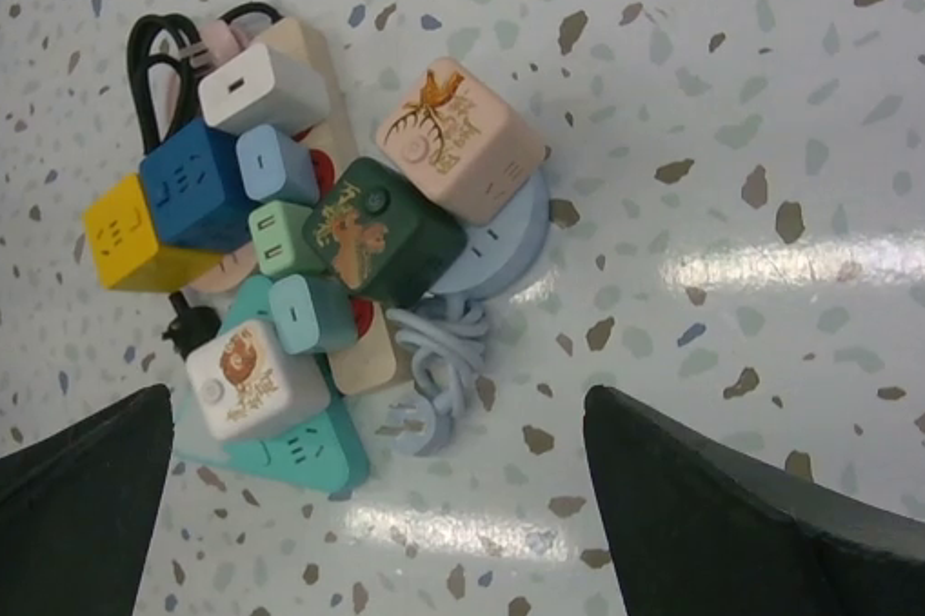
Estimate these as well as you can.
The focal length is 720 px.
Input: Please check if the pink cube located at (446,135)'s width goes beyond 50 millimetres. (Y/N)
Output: Y.
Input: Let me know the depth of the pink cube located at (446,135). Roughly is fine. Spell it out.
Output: Three hundred thirty-nine millimetres.
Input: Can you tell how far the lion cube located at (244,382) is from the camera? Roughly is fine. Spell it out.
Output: Three hundred ninety-eight millimetres.
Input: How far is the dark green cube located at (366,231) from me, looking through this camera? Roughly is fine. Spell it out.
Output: Three hundred fifty-six millimetres.
